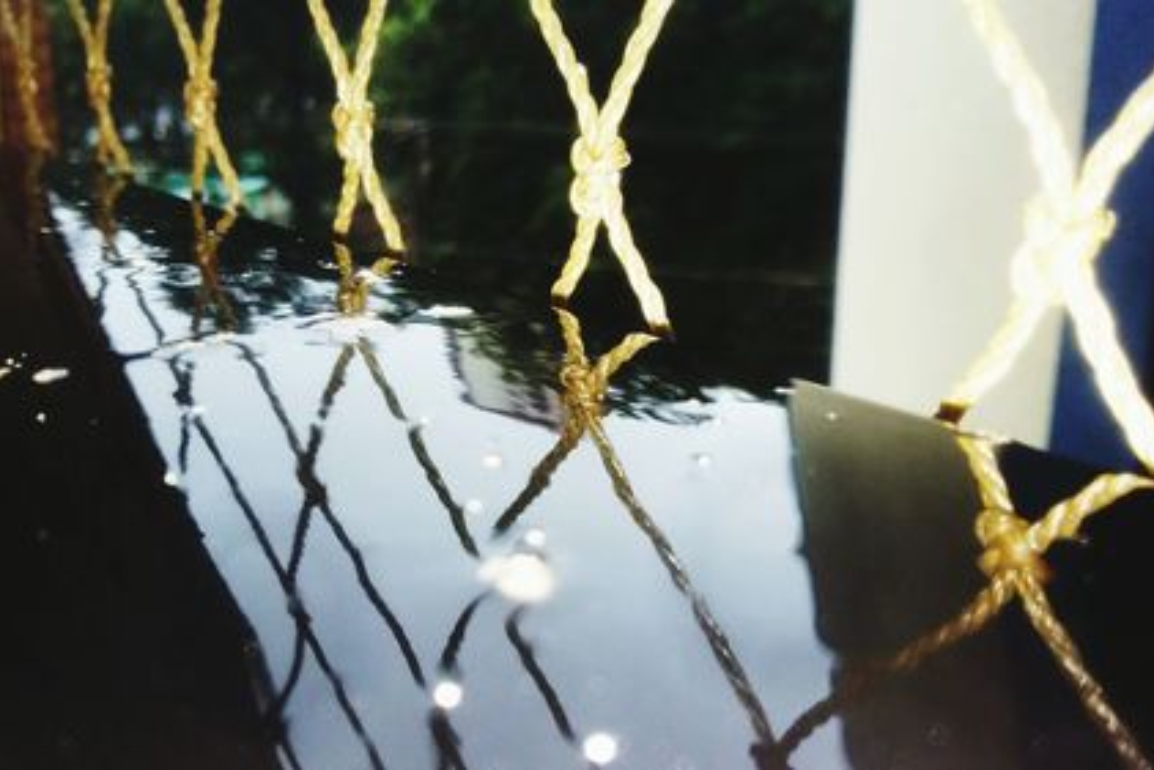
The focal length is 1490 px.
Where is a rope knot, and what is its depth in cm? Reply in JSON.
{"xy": [1059, 245], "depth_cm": 25.5}
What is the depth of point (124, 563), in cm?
22.1
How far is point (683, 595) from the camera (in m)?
0.22
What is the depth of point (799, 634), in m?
0.21
